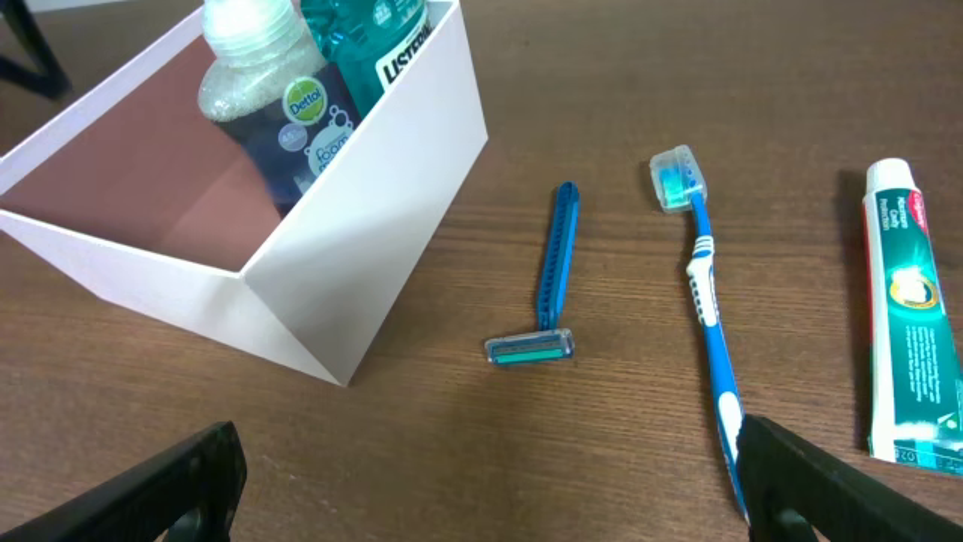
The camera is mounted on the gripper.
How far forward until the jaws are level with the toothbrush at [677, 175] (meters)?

Around 0.186 m forward.

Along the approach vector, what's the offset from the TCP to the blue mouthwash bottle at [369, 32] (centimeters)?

The blue mouthwash bottle at [369, 32]: 17.5 cm.

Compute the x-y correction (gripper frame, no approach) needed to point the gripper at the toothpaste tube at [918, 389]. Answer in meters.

The in-plane displacement from the gripper axis to the toothpaste tube at [918, 389] amounts to 0.157 m to the right and 0.040 m down.

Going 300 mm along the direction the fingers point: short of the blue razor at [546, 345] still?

Nope.

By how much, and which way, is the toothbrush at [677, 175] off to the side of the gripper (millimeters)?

106 mm to the right, approximately.

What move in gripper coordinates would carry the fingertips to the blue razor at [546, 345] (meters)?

The TCP reaches the blue razor at [546, 345] after a tool-frame translation of 0.030 m to the right, 0.049 m down and 0.111 m forward.

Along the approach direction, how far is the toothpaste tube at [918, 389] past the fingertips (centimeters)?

6.9 cm forward.

